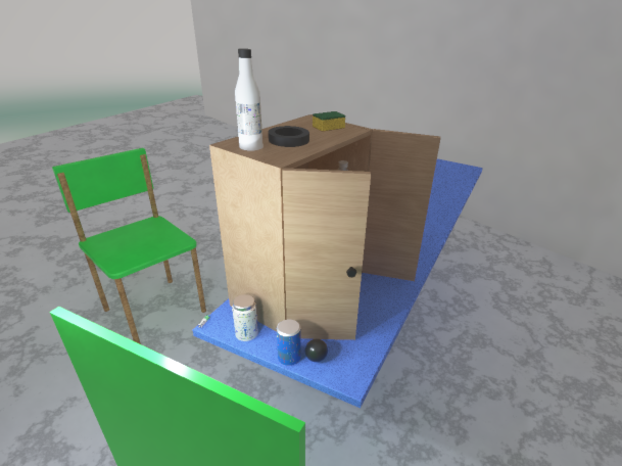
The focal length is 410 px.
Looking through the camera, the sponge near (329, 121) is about 123.5 centimetres away.
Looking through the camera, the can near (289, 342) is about 110.4 centimetres away.
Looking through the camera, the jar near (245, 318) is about 118.5 centimetres away.
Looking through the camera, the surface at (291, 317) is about 120.0 centimetres away.
